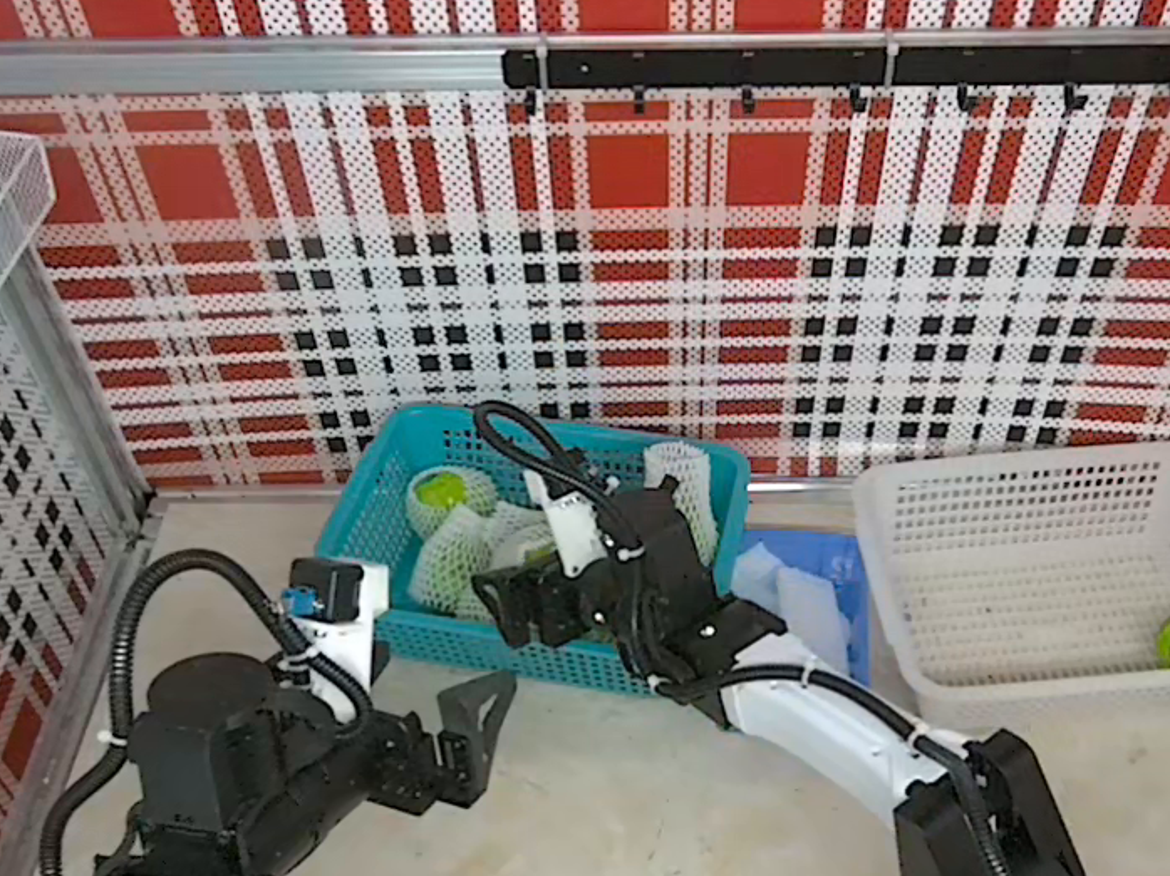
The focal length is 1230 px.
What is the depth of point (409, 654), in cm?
108.0
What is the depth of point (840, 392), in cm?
121.5
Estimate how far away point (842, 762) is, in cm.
74.3
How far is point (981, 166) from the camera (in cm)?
101.1
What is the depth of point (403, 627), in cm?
104.4
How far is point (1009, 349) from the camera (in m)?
1.170
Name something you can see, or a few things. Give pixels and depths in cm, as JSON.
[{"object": "stack of white foam nets", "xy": [803, 602], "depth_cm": 109.9}, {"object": "black hook rail", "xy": [543, 67], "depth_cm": 89.5}, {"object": "teal plastic basket", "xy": [377, 454], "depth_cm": 113.8}, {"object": "blue plastic tray", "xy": [825, 553], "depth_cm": 113.5}, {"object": "white plastic basket", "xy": [1048, 578], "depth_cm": 115.0}]
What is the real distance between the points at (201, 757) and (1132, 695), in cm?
74.1
